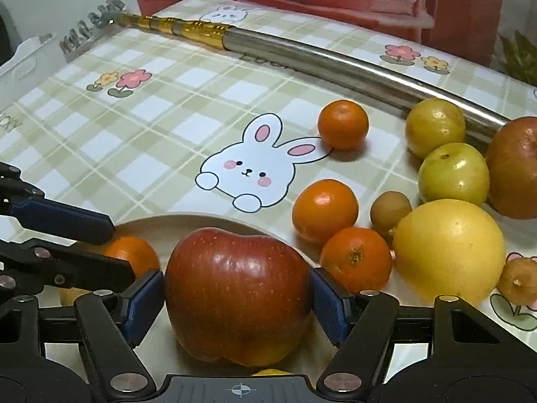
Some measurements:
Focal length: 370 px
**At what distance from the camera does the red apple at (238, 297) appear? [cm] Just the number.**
11.5

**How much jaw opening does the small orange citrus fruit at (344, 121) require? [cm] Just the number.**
3.8

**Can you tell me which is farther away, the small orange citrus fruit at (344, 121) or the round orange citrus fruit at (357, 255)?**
small orange citrus fruit

